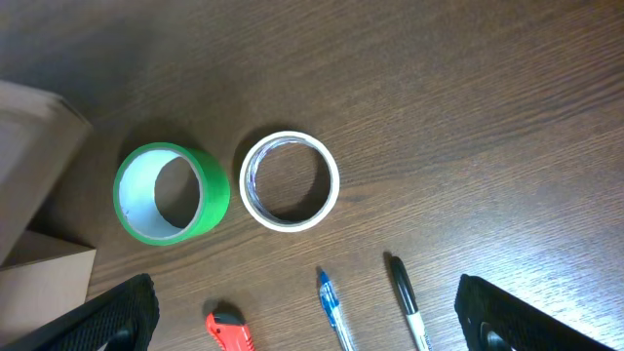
pixel (442, 30) camera range: 0.30 m.
camera depth of pixel (504, 305): 0.07 m.
measured depth of pixel (612, 204): 0.27 m.
measured depth of pixel (376, 153): 0.30 m.
pixel (444, 320) depth (from camera): 0.29 m.
3D dist pixel (376, 153) to pixel (75, 274): 0.32 m.
